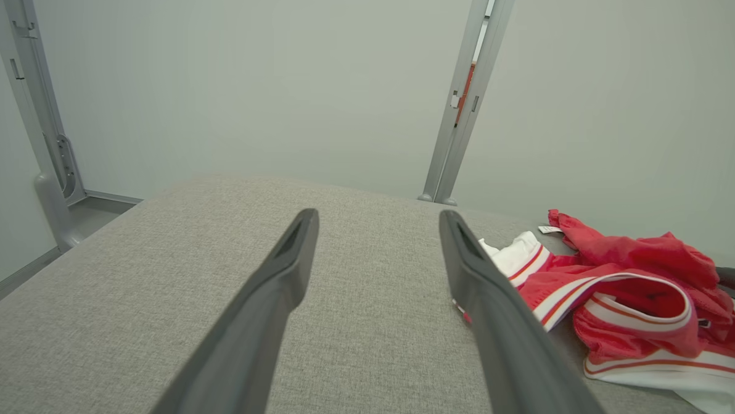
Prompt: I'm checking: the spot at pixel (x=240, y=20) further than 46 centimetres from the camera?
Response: Yes

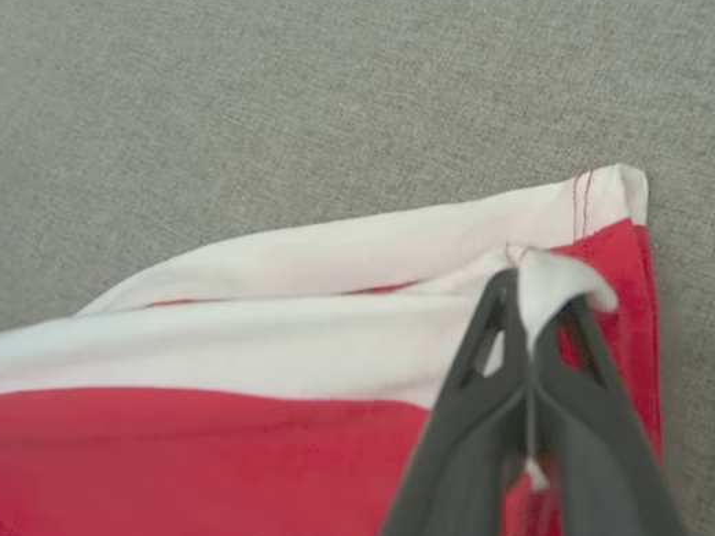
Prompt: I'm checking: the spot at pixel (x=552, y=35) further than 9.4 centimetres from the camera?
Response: Yes

